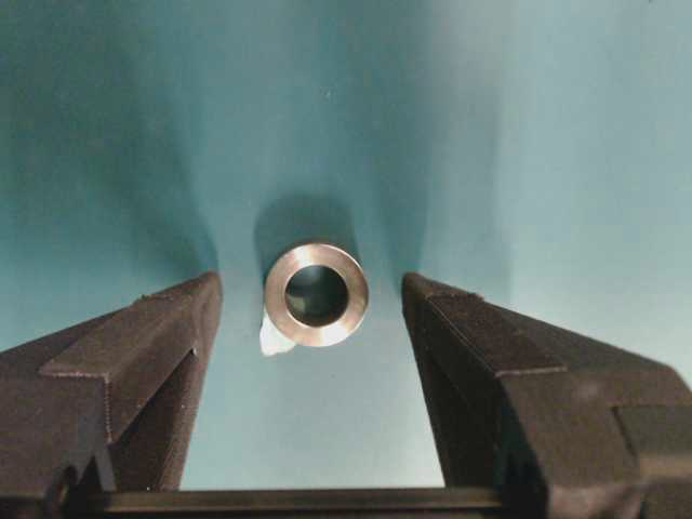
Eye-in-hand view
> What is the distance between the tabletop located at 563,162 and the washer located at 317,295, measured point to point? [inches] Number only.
2.6
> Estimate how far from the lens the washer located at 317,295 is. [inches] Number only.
6.4
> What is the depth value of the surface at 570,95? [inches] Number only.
6.2
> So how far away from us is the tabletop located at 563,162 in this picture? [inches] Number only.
6.3
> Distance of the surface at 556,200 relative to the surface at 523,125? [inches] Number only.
0.8
